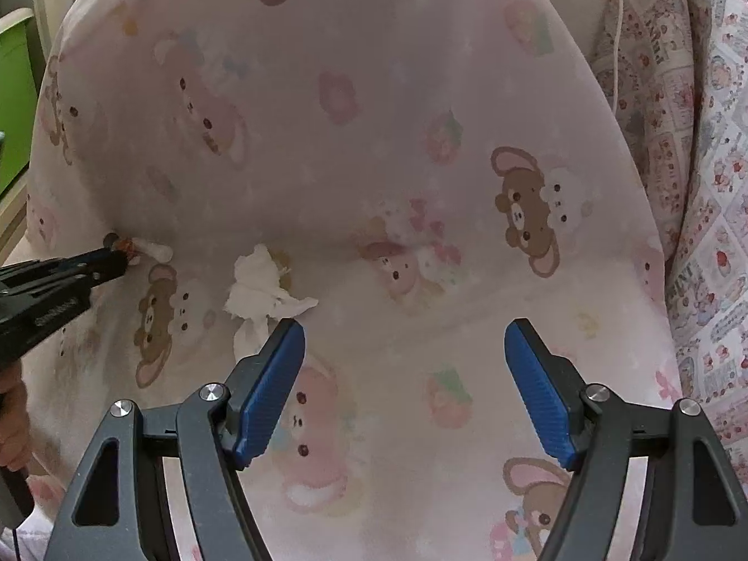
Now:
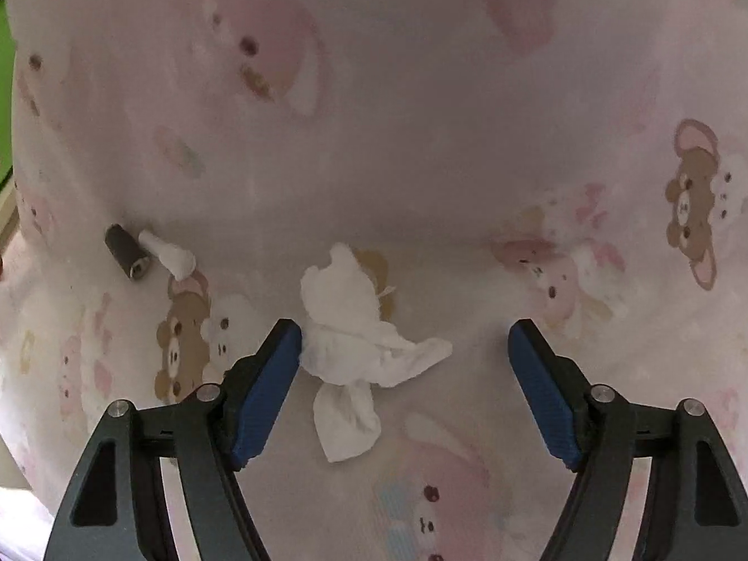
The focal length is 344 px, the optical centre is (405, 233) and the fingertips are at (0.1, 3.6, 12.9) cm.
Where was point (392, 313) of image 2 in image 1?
[288, 285]
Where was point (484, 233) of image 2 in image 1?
[347, 237]
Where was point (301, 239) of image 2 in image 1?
[236, 240]
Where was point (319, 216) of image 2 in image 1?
[246, 226]
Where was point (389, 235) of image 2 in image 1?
[289, 238]
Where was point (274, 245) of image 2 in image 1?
[219, 245]
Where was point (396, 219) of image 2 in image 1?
[291, 227]
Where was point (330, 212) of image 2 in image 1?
[253, 224]
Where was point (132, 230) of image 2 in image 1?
[124, 236]
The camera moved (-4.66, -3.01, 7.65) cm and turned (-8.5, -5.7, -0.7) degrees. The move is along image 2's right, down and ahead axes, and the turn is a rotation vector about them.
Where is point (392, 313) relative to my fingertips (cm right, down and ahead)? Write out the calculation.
Match in image 1: (288, 285)
Lens distortion: small
With the camera's turn undone = (288, 285) rotated by (8.5, 5.7, 0.7) degrees = (326, 232)
Parallax in y = 232 − 313 = -81 px
Pixels from centre = 232 − 233 = -1 px
Depth = (focal length × move down − pixels from centre × move ahead) ÷ parallax = (344 × (-3.01) − (-1) × 7.65) ÷ (-81) = (-1035.44 − (-7.65)) ÷ (-81) = -1027.79 ÷ (-81) = 12.7 cm
Right of the camera = (x − centre x) × depth ÷ focal length = (392 − 405) × 12.7 ÷ 344 = -0.5 cm
Down from the camera = (y − centre y) × depth ÷ focal length = (313 − 233) × 12.7 ÷ 344 = 3.0 cm
Offset = (right, down, depth) − fingertips = (-0.5, 3.0, 12.7) − (0.1, 3.6, 12.9) = (-0.6, -0.6, -0.2) cm
Between the fingers? yes
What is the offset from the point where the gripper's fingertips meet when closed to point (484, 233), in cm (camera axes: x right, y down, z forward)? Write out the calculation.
Match in image 1: (347, 237)
Lens distortion: small
With the camera's turn undone = (347, 237) rotated by (8.5, 5.7, 0.7) degrees = (382, 185)
Parallax in x = 382 − 484 = -102 px
Pixels from centre = 382 − 405 = -23 px
Depth = (focal length × move right − pixels from centre × move ahead) ÷ parallax = (344 × (-4.66) − (-23) × 7.65) ÷ (-102) = (-1603.04 − (-175.95)) ÷ (-102) = -1427.09 ÷ (-102) = 14.0 cm
Right of the camera = (x − centre x) × depth ÷ focal length = (484 − 405) × 14.0 ÷ 344 = 3.2 cm
Down from the camera = (y − centre y) × depth ÷ focal length = (233 − 233) × 14.0 ÷ 344 = 0.0 cm
Offset = (right, down, depth) − fingertips = (3.2, 0.0, 14.0) − (0.1, 3.6, 12.9) = (3.1, -3.6, 1.1) cm
Between the fingers? no
